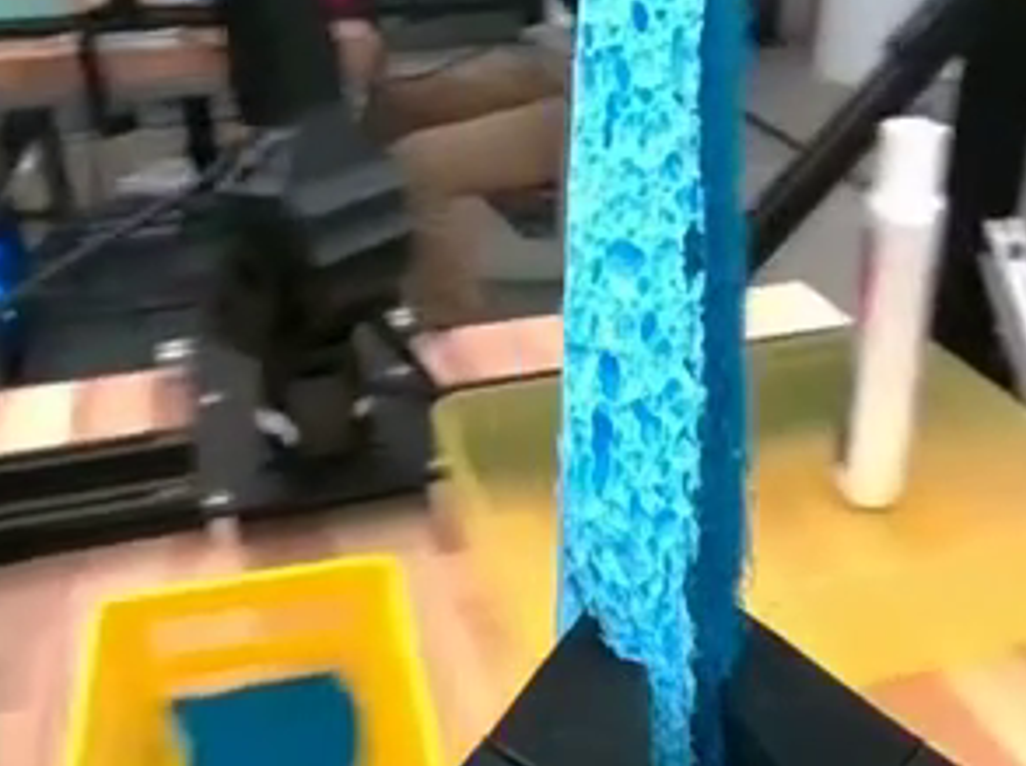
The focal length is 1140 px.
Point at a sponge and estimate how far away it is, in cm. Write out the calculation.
Location: (660, 57)
Endpoints: (562, 403), (744, 407)
Size in the image = √((744 - 562)² + (407 - 403)²) = 182 px
True size ≈ 1.6 cm
Distance from the camera = focal length × true size / size in the image = 1140 × 1.6 / 182 = 10.0 cm
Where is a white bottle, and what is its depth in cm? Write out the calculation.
Location: (919, 138)
Endpoints: (871, 509), (915, 117)
Size in the image = √((915 - 871)² + (509 - 117)²) = 394 px
True size ≈ 18.8 cm
Distance from the camera = focal length × true size / size in the image = 1140 × 18.8 / 394 = 54.4 cm
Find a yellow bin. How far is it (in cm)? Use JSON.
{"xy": [208, 638], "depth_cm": 43.1}
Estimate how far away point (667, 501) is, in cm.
9.3
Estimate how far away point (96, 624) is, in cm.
40.5
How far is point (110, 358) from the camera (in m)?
2.09
